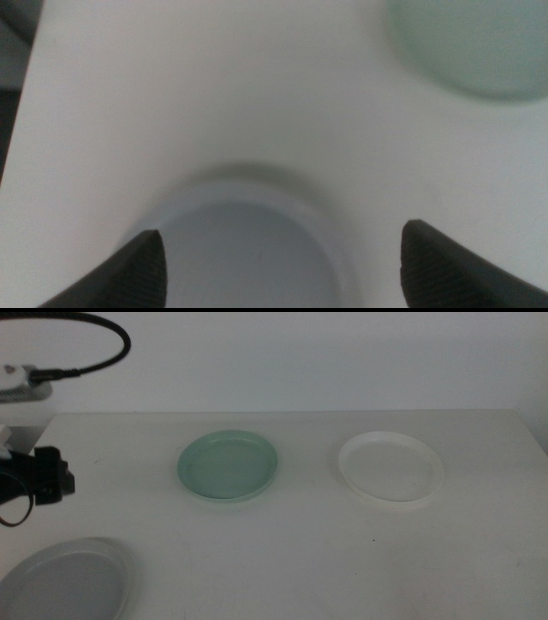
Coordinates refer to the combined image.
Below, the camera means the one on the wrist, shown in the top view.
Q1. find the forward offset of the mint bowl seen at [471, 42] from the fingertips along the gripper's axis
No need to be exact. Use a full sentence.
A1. In the pointing direction, the distance still to close between the jaws and the mint bowl seen at [471, 42] is 27cm.

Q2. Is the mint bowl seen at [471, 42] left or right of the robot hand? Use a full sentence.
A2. Measured against the claw, the mint bowl seen at [471, 42] lies right.

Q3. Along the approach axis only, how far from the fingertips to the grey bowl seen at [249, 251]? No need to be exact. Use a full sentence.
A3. The along-axis distance from the fingertips to the grey bowl seen at [249, 251] works out to 15cm.

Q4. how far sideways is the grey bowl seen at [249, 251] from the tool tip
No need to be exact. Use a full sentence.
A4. In the left-right direction, the grey bowl seen at [249, 251] is displaced from the claw by 2cm to the left.

